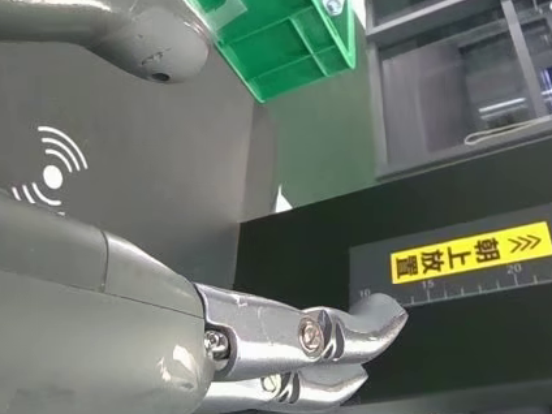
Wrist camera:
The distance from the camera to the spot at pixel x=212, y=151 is 38.2 cm.
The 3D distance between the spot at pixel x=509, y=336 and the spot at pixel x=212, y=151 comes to 21.6 cm.
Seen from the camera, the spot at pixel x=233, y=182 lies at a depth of 39.4 cm.
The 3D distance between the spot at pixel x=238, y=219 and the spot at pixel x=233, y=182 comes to 2.7 cm.
